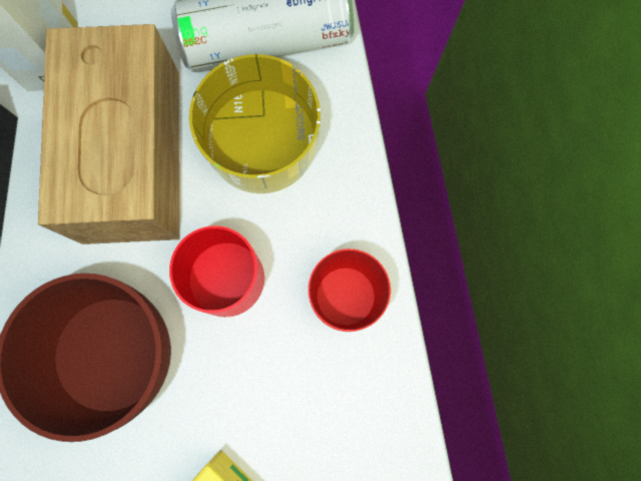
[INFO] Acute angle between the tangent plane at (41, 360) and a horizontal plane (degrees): 75
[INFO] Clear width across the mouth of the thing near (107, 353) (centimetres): 9.8
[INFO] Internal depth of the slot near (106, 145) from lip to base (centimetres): 0.4
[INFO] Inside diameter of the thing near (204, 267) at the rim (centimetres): 5.5
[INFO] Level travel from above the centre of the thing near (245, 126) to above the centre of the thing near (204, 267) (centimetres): 11.3
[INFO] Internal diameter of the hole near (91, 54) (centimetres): 1.5
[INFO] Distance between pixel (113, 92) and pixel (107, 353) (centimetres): 18.7
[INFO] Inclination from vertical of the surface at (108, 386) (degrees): 90
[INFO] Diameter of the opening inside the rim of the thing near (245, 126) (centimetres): 8.9
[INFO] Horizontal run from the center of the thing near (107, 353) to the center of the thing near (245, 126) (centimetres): 19.8
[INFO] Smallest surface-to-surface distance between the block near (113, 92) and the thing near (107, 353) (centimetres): 3.1
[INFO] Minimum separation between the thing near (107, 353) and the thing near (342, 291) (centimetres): 9.8
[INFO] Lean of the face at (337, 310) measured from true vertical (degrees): 90
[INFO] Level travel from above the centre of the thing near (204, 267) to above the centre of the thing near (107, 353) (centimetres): 10.0
